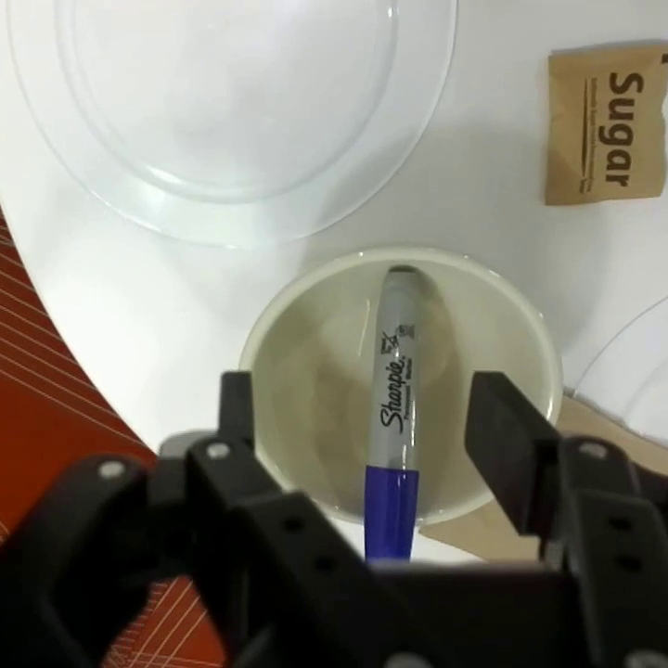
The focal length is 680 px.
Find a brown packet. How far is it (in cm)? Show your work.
Position in the image: (607, 89)
Endpoints: (607, 198), (611, 45)
Span in pixels = sqrt((611 - 607)**2 + (198 - 45)**2) = 153 px
Actual span ~ 6.1 cm
Distance = focal length * actual span / span in pixels = 680 * 6.1 / 153 = 27.1 cm
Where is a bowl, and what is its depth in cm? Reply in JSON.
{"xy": [310, 340], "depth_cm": 32.2}
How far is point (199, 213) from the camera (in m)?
0.312
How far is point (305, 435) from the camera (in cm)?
32.0
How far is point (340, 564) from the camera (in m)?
0.087
